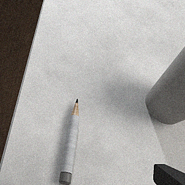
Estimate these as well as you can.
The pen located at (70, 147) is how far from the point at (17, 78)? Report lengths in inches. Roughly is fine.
42 inches
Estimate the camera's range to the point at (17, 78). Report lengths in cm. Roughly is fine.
118 centimeters
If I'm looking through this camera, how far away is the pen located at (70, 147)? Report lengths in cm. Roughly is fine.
21 centimeters
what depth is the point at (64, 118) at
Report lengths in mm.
234 millimeters
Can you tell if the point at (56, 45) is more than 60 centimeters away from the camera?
nope
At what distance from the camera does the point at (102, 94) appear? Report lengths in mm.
271 millimeters
